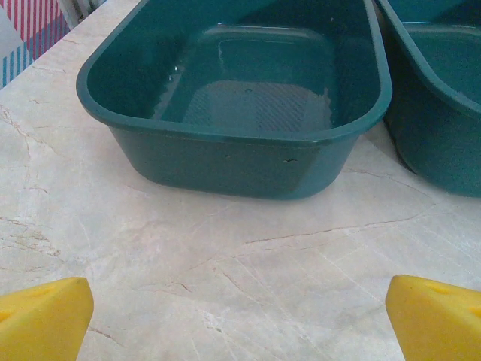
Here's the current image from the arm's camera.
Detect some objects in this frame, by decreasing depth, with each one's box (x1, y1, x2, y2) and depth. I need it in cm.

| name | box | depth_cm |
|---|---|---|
| green plastic bin | [77, 0, 392, 199] | 24.4 |
| green plastic bin | [377, 0, 481, 197] | 15.6 |

